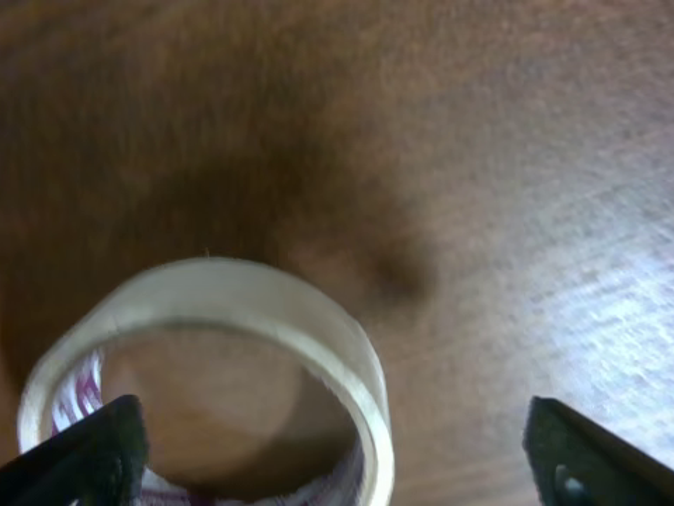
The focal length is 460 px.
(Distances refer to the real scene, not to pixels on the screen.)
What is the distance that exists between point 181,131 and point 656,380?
5.72 inches

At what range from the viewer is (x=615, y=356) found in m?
0.126

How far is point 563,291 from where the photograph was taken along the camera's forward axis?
12.0 centimetres

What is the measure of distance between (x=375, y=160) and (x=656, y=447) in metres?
0.123

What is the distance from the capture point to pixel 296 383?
13.1 cm

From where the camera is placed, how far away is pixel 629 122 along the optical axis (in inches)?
4.13

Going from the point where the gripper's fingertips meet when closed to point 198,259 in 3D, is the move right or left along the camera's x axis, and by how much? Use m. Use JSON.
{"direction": "left", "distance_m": 0.036}

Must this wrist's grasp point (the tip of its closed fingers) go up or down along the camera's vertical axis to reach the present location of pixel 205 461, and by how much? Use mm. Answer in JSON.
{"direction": "down", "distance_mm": 31}

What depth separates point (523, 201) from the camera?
0.367 ft

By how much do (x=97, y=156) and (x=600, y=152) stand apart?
0.121m

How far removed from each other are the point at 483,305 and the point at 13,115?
0.126 metres

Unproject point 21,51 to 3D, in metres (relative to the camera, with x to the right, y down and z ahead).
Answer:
(-0.071, -0.046, 0.102)

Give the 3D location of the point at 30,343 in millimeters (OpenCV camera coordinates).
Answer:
(-87, 26, 128)

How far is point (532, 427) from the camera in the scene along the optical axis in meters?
0.092

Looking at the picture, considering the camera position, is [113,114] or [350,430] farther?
[350,430]

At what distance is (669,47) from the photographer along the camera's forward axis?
0.099 m

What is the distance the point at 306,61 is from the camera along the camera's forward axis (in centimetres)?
10.2

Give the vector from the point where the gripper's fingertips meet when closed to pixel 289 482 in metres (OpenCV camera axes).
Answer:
(-0.015, 0.038, 0.049)

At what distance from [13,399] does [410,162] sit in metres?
0.134

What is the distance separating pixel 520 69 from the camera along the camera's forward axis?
0.102 metres

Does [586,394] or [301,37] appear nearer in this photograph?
[301,37]

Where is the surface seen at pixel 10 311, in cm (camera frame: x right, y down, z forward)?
(-9.0, 1.6, 12.5)

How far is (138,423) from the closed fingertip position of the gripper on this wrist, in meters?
0.041

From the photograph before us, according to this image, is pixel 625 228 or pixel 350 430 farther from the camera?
pixel 350 430

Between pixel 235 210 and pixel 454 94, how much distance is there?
0.059 metres
